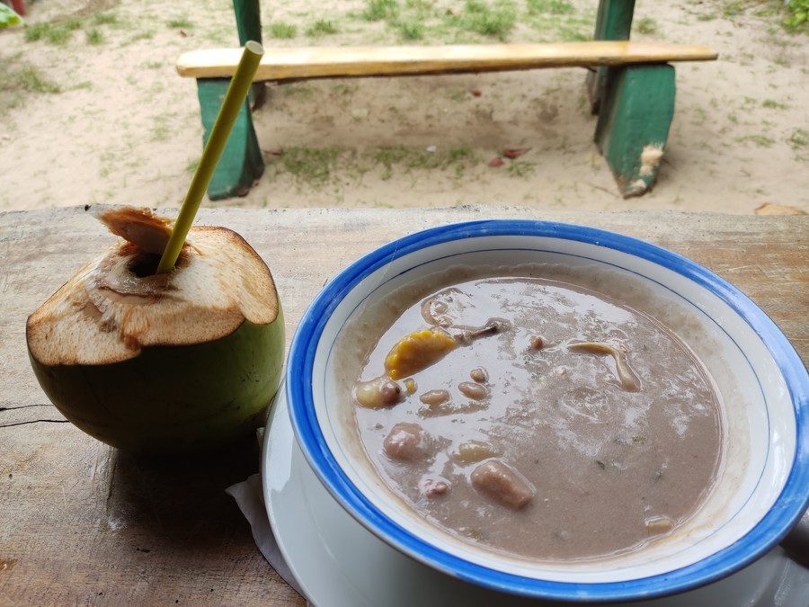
**Question:** Let me know the depth of the yellow drinking straw. Report lengths in inches.
**Answer:** 19.5 inches

**Question:** Where along the depth axis is the green coconut, counting from the camera? Report lengths in inches.
**Answer:** 20.2 inches

**Question:** How far from the camera would you say point [108, 495] is? Report lengths in inches.
**Answer:** 22.6 inches

**Question:** How much distance lies between the yellow drinking straw at [211, 152] and the green coconut at [163, 340], point to point? Report lengths in inches.
**Answer:** 3.9 inches

**Question:** If you measured from the camera, would point [759, 386] or point [619, 291] be closer?
**Answer:** Point [759, 386]

**Question:** Length of the straight line joining point [599, 397] and point [108, 495]? Report lengths in inches.
**Answer:** 11.1 inches

